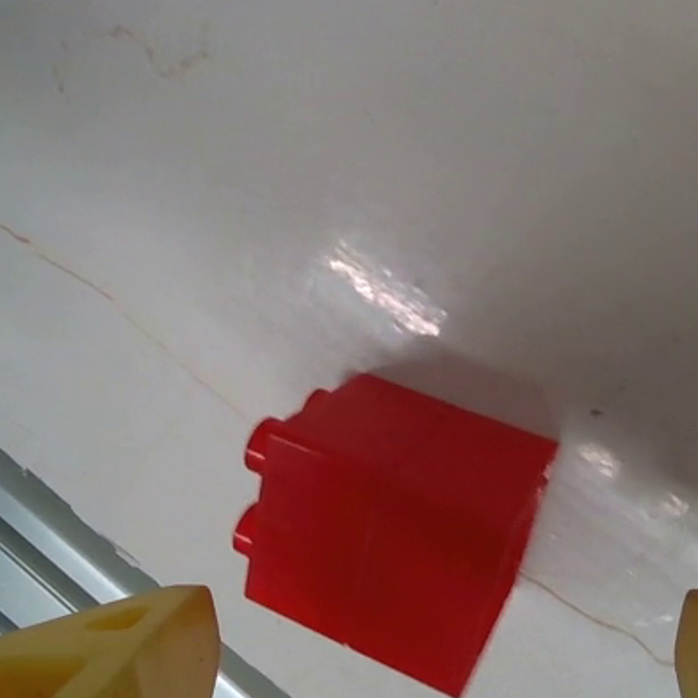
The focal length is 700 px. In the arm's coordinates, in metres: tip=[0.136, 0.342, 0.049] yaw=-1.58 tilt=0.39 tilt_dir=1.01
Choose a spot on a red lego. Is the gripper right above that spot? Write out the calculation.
Red lego: at (390, 542)
Where the gripper would land: (458, 605)
Error right in the image ≈ -0.010 m
Error up in the image ≈ 0.008 m
Image right, in the arm's axes = (cos(yaw), sin(yaw)) = (cos(-1.58), sin(-1.58)) = (-0.009, -1.000)
Image up, in the arm's axes = (-sin(yaw), cos(yaw)) = (1.000, -0.009)
Move = error right · image right + error up · image up = -0.010 · (-0.009, -1.000) + 0.008 · (1.000, -0.009) = (0.008, 0.010) m
New position = tip + move = (0.136, 0.342) + (0.008, 0.010) = (0.144, 0.352) m
Length of the move = √(0.008² + 0.010²) = 0.013 m
Lined up (within 0.02 m)? 0.013 < 0.02, so yes
